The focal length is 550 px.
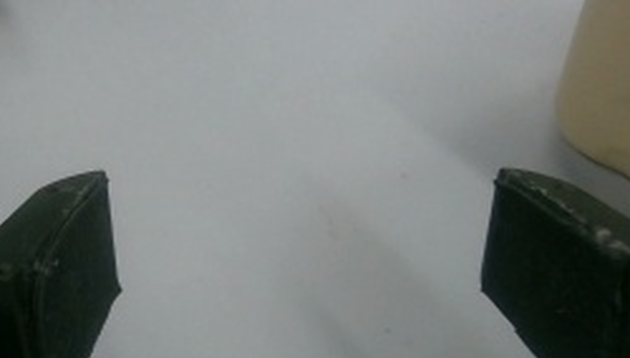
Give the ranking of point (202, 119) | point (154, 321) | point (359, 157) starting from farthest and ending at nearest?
point (202, 119) > point (359, 157) > point (154, 321)

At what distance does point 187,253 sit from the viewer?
198mm

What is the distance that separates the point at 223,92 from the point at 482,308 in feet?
0.47

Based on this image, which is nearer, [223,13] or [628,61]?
[628,61]

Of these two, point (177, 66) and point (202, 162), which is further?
point (177, 66)

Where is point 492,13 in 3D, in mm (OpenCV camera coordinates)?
(76, -71, 253)

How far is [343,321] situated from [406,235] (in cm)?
3.8

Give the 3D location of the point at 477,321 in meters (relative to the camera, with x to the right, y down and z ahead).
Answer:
(0.049, 0.044, 0.171)

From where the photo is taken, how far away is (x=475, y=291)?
17.7 centimetres

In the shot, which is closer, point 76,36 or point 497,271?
point 497,271

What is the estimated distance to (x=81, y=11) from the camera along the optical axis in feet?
0.98

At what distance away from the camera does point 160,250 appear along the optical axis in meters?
0.20

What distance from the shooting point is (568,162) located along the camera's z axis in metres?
0.20

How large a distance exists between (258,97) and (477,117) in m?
0.09

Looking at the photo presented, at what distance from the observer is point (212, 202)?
21.1 cm

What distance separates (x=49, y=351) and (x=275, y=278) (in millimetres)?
121

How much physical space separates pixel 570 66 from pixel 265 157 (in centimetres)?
11.0

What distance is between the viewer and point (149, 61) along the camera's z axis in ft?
0.87

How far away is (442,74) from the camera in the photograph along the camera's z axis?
0.771ft

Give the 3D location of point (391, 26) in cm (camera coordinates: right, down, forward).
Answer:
(3.4, -6.8, 25.7)

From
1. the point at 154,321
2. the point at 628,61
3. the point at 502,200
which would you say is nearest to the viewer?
the point at 502,200

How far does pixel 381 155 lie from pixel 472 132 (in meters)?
0.04

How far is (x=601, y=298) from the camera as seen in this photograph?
78 mm
